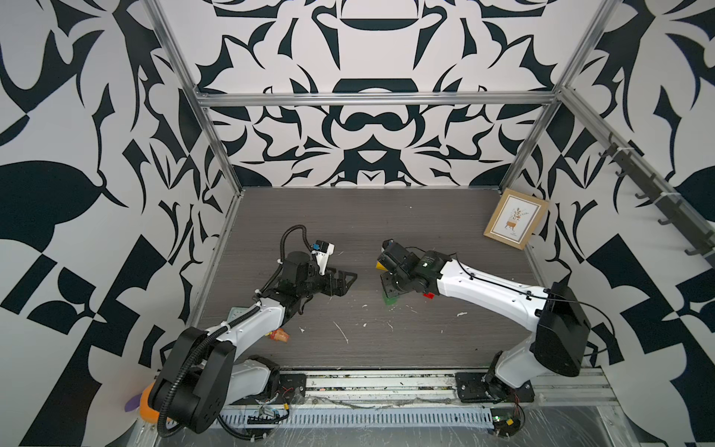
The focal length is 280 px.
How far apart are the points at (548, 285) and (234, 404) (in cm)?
106.1
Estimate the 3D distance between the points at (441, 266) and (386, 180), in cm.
73.0
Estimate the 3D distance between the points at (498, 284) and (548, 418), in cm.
50.3
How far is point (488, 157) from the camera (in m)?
1.15
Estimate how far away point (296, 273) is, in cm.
67.5
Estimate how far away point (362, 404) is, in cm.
73.6
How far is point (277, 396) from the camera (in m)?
0.73
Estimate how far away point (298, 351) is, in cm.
82.2
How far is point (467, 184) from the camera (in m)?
1.27
